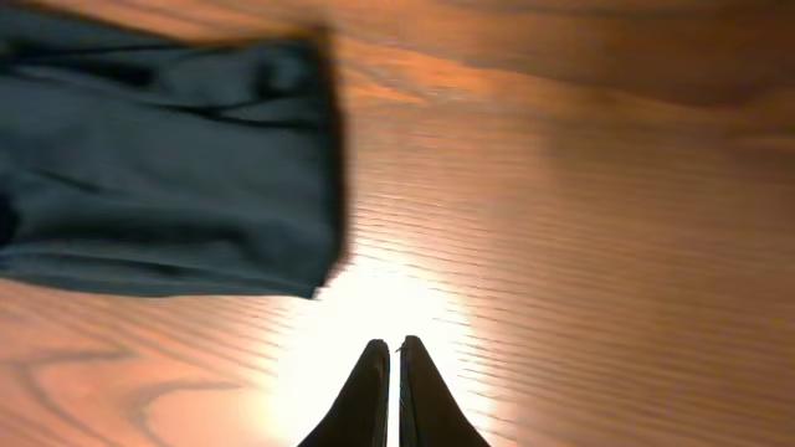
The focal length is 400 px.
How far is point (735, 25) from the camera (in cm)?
16.8
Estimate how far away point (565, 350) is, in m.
0.20
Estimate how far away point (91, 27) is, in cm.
23.6
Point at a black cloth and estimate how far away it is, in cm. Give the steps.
Pixel: (169, 142)
Edges: (169, 295), (171, 41)
Span in the image = sqrt((171 - 169)^2 + (295 - 41)^2) = 254 px
Actual span: about 14.9 cm
Depth = focal length * actual span / span in the image = 400 * 14.9 / 254 = 23.5 cm
